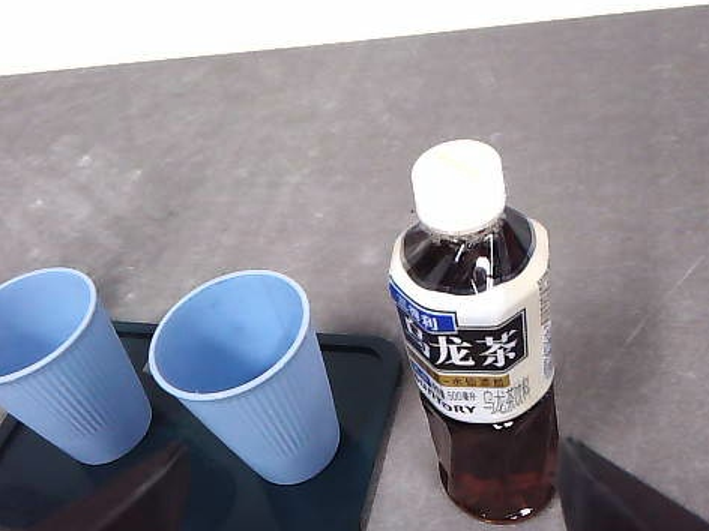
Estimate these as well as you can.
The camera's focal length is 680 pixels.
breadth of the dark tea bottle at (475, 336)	0.056 meters
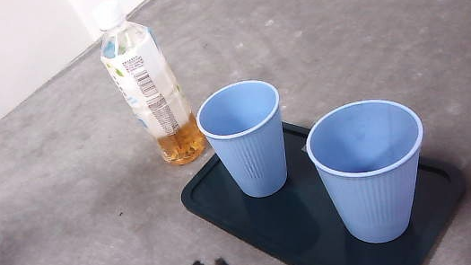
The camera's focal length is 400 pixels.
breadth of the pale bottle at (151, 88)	0.061 meters
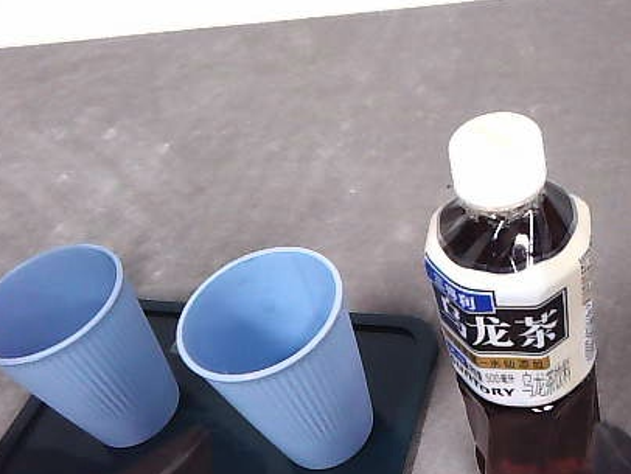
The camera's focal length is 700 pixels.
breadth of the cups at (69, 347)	0.076 meters
